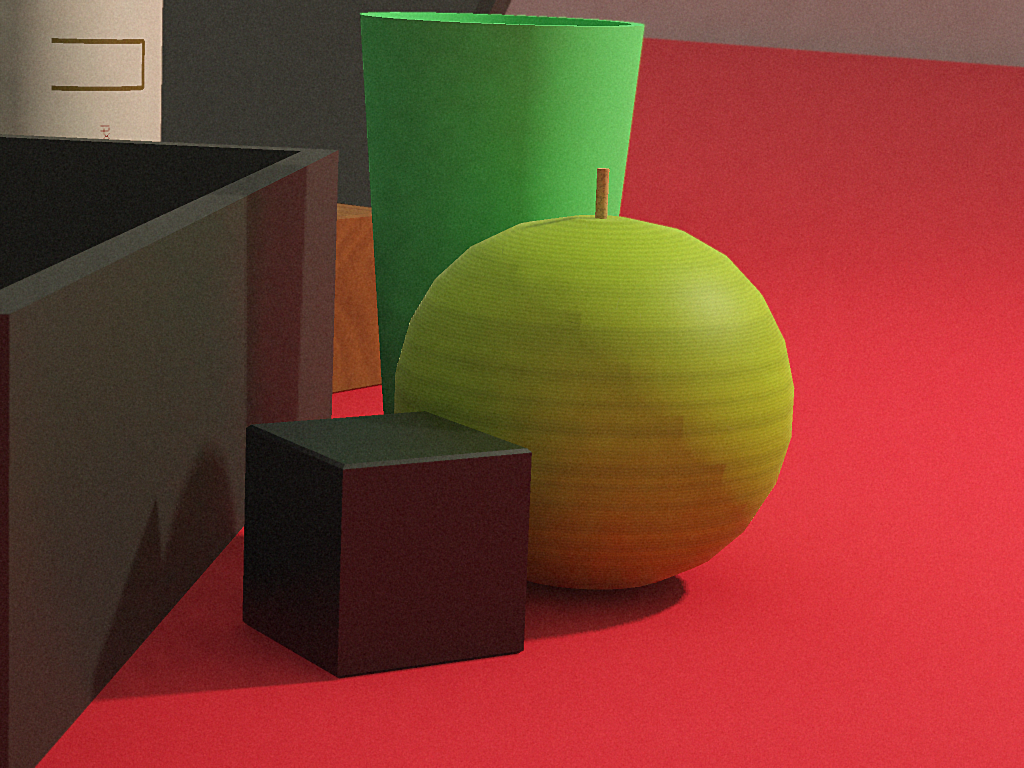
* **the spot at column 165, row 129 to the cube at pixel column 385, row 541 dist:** 71.5 cm
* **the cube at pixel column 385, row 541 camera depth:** 44.3 cm
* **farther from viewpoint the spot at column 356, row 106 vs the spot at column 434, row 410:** the spot at column 356, row 106
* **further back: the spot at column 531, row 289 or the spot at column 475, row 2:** the spot at column 475, row 2
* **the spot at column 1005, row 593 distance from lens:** 52.1 cm
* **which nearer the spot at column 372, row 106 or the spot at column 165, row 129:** the spot at column 372, row 106
